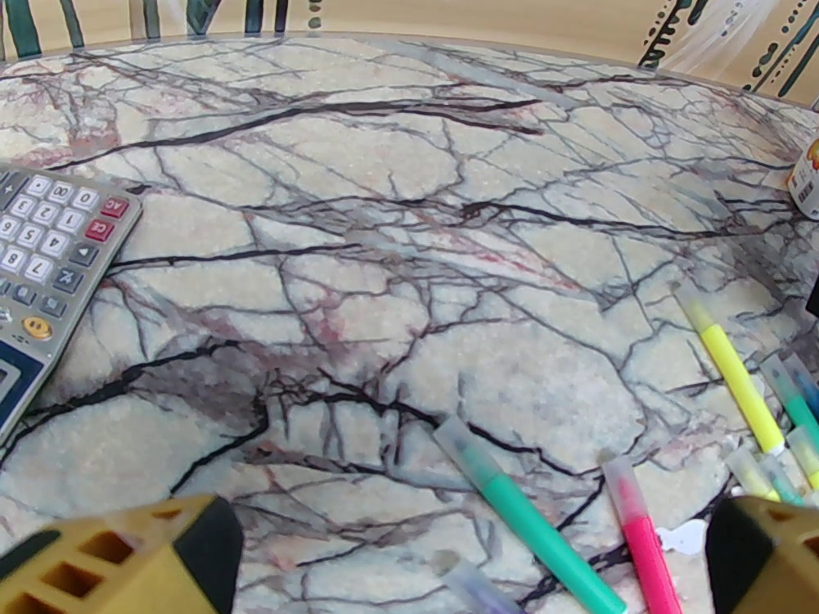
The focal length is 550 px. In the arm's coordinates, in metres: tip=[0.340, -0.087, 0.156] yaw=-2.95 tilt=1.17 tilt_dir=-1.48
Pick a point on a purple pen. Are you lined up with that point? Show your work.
Purple pen: at (470, 585)
Spot straight below the gripper: (372, 585)
Gap right in the picture: about 0.043 m
Gap up in the picture: about 0.001 m
Picture right, in the arm's axes = (cos(yaw), sin(yaw)) = (cos(-2.95), sin(-2.95)) = (-0.982, -0.190)
Picture up, in the arm's axes = (-sin(yaw), cos(yaw)) = (0.190, -0.982)
Move = gap right * picture right + gap up * picture up = 0.043 * (-0.982, -0.190) + 0.001 * (0.190, -0.982) = (-0.042, -0.009) m
Goal = tip + move = (0.340, -0.087) + (-0.042, -0.009) = (0.298, -0.096) m
Length of the move = sqrt((-0.042)^2 + (-0.009)^2) = 0.043 m
Lined up (within 0.02 m)? 0.043 >= 0.02, so no
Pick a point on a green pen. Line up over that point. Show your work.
Green pen: at (452, 434)
Spot straight below the gripper: (372, 585)
Gap right in the picture: about 0.035 m
Gap up in the picture: about 0.075 m
Picture right, in the arm's axes = (cos(yaw), sin(yaw)) = (cos(-2.95), sin(-2.95)) = (-0.982, -0.190)
Picture up, in the arm's axes = (-sin(yaw), cos(yaw)) = (0.190, -0.982)
Move = gap right * picture right + gap up * picture up = 0.035 * (-0.982, -0.190) + 0.075 * (0.190, -0.982) = (-0.020, -0.080) m
Goal = tip + move = (0.340, -0.087) + (-0.020, -0.080) = (0.320, -0.167) m
Length of the move = sqrt((-0.020)^2 + (-0.080)^2) = 0.082 m
Lined up already (within 0.02 m)? 0.082 >= 0.02, so no
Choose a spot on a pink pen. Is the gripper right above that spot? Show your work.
Pink pen: at (656, 583)
Spot straight below the gripper: (372, 585)
Gap right in the picture: about 0.136 m
Gap up in the picture: about -0.005 m
Picture right, in the arm's axes = (cos(yaw), sin(yaw)) = (cos(-2.95), sin(-2.95)) = (-0.982, -0.190)
Picture up, in the arm's axes = (-sin(yaw), cos(yaw)) = (0.190, -0.982)
Move = gap right * picture right + gap up * picture up = 0.136 * (-0.982, -0.190) + (-0.005) * (0.190, -0.982) = (-0.135, -0.021) m
Goal = tip + move = (0.340, -0.087) + (-0.135, -0.021) = (0.205, -0.108) m
Length of the move = sqrt((-0.135)^2 + (-0.021)^2) = 0.137 m
Lined up (within 0.02 m)? 0.137 >= 0.02, so no
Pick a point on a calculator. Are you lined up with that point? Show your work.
Calculator: at (63, 227)
Spot straight below the gripper: (372, 585)
Gap right in the picture: about -0.192 m
Gap up in the picture: about 0.148 m
Picture right, in the arm's axes = (cos(yaw), sin(yaw)) = (cos(-2.95), sin(-2.95)) = (-0.982, -0.190)
Picture up, in the arm's axes = (-sin(yaw), cos(yaw)) = (0.190, -0.982)
Move = gap right * picture right + gap up * picture up = -0.192 * (-0.982, -0.190) + 0.148 * (0.190, -0.982) = (0.217, -0.109) m
Goal = tip + move = (0.340, -0.087) + (0.217, -0.109) = (0.557, -0.196) m
Length of the move = sqrt(0.217^2 + (-0.109)^2) = 0.243 m
Lined up (within 0.02 m)? 0.243 >= 0.02, so no
